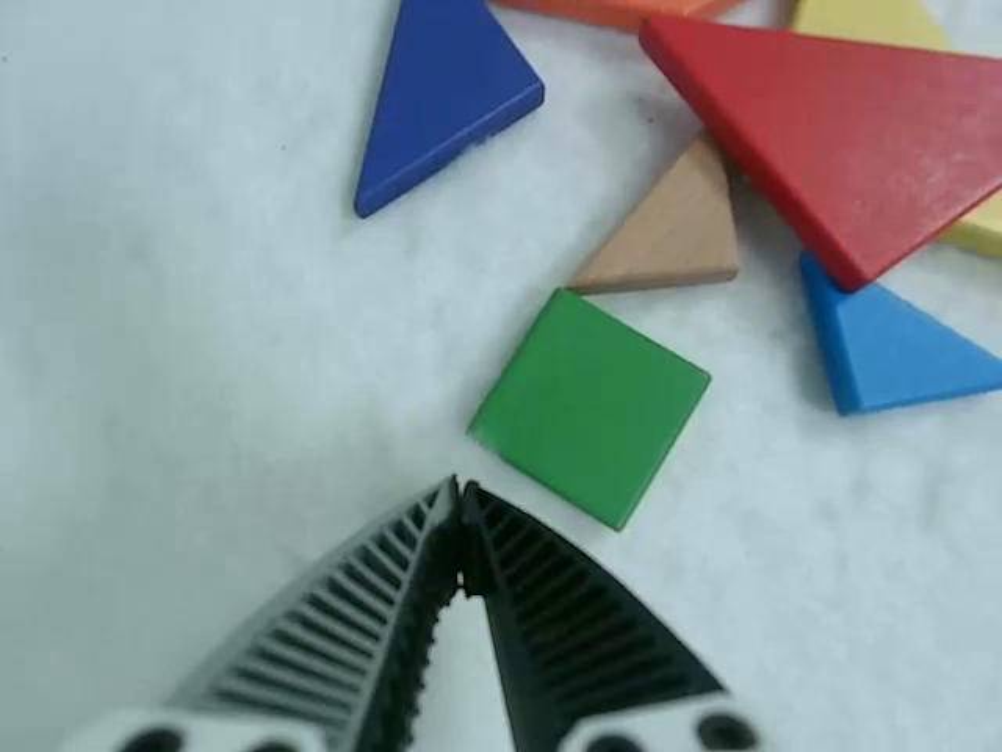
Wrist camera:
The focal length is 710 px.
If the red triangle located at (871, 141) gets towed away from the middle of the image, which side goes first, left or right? right
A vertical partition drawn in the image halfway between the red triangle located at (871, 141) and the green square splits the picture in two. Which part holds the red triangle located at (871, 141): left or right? right
